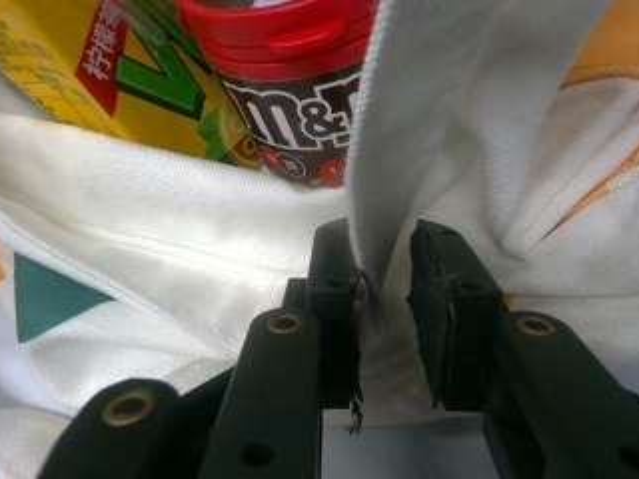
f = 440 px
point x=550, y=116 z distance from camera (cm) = 10.5
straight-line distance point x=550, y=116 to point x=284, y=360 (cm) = 9.0
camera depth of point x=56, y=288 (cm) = 12.4
